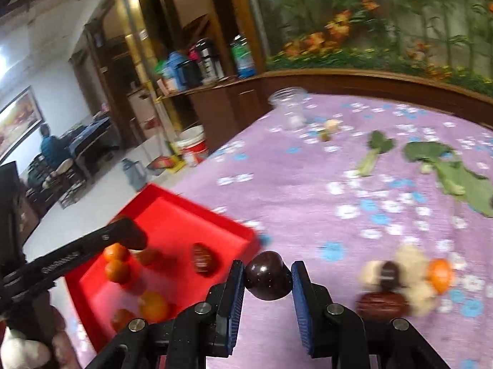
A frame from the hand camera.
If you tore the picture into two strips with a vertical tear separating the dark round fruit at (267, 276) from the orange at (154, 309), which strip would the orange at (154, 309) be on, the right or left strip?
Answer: Left.
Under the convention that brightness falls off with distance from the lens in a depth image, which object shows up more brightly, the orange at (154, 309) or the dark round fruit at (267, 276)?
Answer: The dark round fruit.
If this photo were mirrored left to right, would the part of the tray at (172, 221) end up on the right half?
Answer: Yes.
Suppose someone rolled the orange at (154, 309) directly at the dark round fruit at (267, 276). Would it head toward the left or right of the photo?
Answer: Right.
